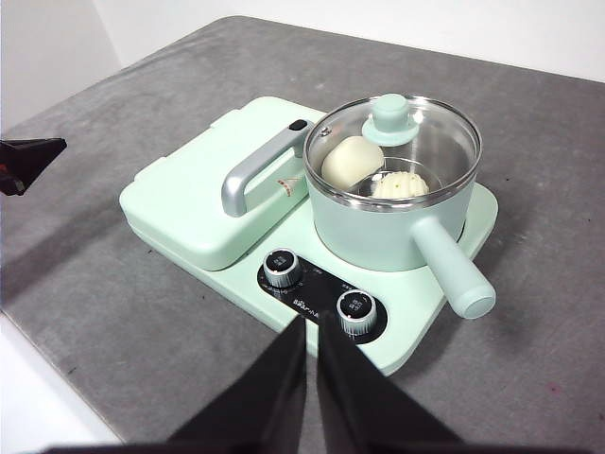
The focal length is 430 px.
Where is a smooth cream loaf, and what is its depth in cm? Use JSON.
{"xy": [352, 160], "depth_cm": 41.5}
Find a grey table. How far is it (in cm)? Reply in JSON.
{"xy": [586, 237], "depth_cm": 46.5}
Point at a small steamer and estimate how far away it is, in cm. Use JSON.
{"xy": [392, 202], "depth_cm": 33.8}
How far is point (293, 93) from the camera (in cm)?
75.8
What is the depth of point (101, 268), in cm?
51.9
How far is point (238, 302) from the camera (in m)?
0.410
